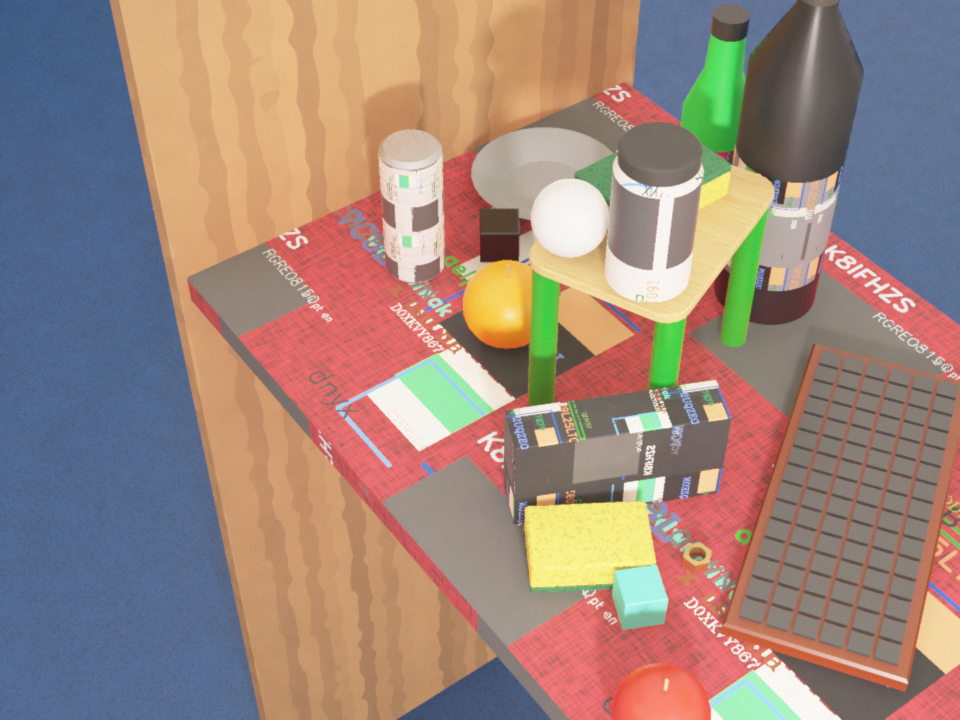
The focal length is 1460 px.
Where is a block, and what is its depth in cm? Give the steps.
Position in the image: (639, 597)
Edge pixels: (635, 568), (644, 626)
Apparent size = sqrt((644 - 635)^2 + (626 - 568)^2) = 59 px
Real size ≈ 4.1 cm
Distance from the camera = focal length * real size / apparent size = 1460 * 4.1 / 59 = 101.5 cm
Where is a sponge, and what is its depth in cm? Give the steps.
Position in the image: (585, 544)
Edge pixels: (526, 549), (652, 543)
Apparent size = sqrt((652 - 526)^2 + (549 - 543)^2) = 126 px
Real size ≈ 9.1 cm
Distance from the camera = focal length * real size / apparent size = 1460 * 9.1 / 126 = 105.4 cm
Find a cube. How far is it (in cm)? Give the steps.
Position in the image: (499, 235)
Edge pixels: (480, 235), (519, 235)
Apparent size = 519 - 480 = 39 px
Real size ≈ 3.4 cm
Distance from the camera = focal length * real size / apparent size = 1460 * 3.4 / 39 = 127.3 cm
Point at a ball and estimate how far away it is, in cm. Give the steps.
Position in the image: (570, 218)
Edge pixels: (531, 218), (608, 218)
Apparent size = 608 - 531 = 77 px
Real size ≈ 5.5 cm
Distance from the camera = focal length * real size / apparent size = 1460 * 5.5 / 77 = 104.3 cm
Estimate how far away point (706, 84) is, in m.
1.21
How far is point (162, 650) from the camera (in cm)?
211.3
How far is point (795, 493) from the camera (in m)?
1.10
